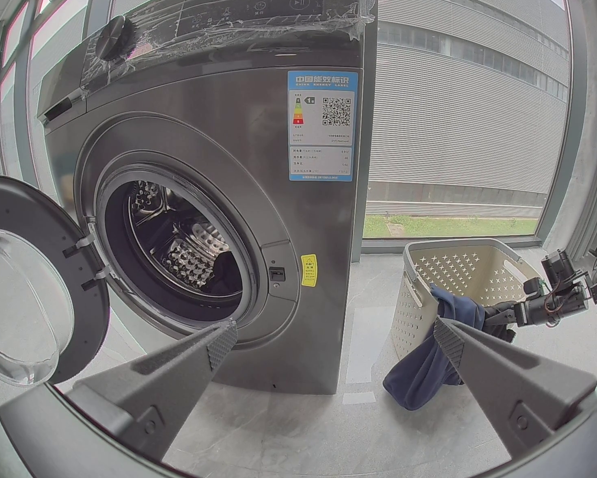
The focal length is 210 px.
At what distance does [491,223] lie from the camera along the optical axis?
1.005 meters

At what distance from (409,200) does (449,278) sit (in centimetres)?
53.7

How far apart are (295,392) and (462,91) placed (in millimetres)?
1384

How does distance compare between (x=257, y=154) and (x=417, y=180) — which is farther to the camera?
(x=417, y=180)

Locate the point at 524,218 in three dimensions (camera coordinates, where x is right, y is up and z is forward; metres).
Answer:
(1.552, 0.100, 0.950)

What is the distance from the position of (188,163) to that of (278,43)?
0.167m

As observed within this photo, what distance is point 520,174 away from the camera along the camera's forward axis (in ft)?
2.649

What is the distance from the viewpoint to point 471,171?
861 millimetres

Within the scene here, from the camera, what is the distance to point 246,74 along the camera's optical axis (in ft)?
0.544

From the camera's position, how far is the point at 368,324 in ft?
2.379

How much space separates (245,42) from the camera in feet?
0.479

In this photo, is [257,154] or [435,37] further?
[435,37]

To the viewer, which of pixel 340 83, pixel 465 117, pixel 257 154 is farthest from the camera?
pixel 465 117

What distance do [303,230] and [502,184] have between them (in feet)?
4.511

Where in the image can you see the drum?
(176,248)

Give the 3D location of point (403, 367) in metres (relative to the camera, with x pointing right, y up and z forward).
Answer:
(0.236, -0.313, 0.420)

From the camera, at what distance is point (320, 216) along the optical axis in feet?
0.772

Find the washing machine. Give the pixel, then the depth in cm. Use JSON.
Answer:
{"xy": [267, 150], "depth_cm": 20.5}

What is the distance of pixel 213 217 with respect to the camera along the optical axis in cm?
26.0
